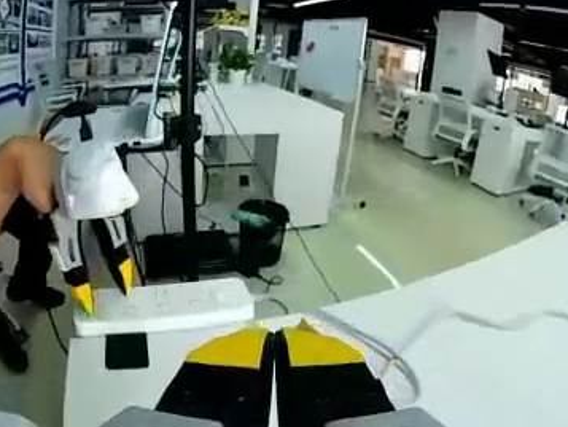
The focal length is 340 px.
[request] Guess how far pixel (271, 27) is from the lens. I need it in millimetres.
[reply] Approximately 4794 millimetres
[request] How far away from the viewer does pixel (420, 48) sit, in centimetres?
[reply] Approximately 474.1 centimetres
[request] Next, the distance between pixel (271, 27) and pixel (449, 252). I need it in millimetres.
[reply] Approximately 4462 millimetres
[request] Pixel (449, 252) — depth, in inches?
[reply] Approximately 79.0 inches
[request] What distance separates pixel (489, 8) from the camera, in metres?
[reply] Approximately 3.972 metres
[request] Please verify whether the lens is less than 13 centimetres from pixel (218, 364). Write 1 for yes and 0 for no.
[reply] 1
